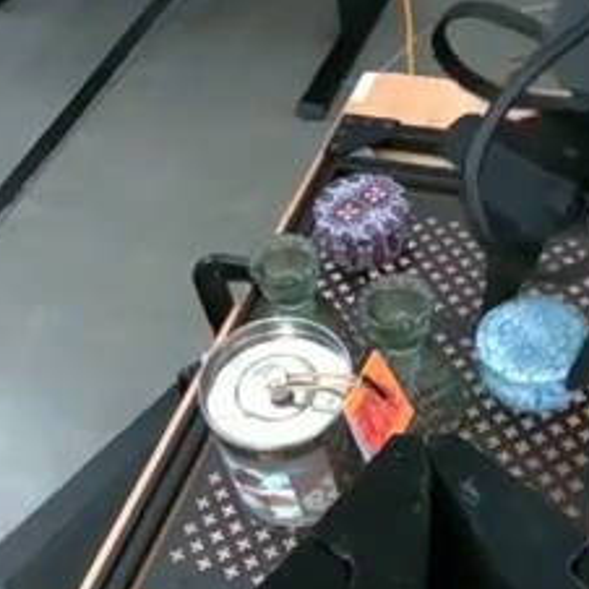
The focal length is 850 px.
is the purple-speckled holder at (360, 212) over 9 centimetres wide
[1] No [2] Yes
1
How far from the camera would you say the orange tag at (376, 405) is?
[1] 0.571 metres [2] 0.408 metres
2
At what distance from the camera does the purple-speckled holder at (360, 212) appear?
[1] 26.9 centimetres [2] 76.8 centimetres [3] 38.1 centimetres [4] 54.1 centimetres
4
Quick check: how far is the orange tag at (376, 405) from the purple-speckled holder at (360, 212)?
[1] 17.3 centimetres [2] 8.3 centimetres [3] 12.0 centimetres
1
